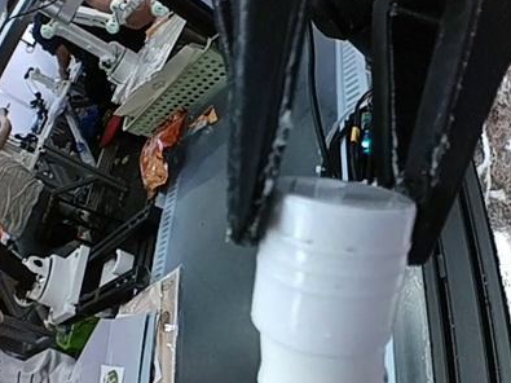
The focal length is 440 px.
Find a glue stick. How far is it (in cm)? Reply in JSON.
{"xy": [334, 249], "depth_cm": 5.9}
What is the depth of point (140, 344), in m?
0.536
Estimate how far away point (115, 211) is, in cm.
314.1
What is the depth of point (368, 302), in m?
0.062
